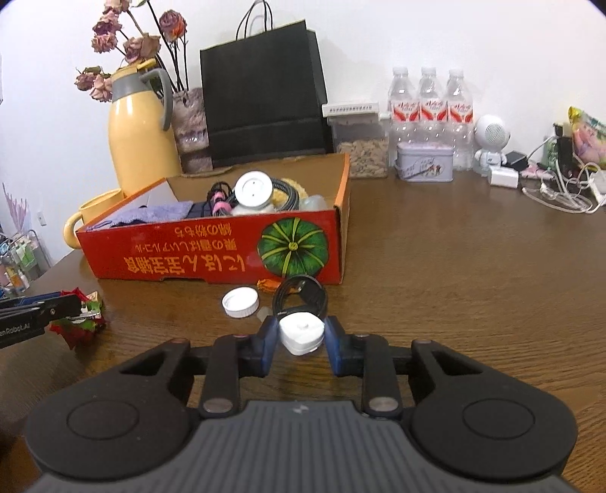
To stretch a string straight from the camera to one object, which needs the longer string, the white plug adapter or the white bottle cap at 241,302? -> The white bottle cap
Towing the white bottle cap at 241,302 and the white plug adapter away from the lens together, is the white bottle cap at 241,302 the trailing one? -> No
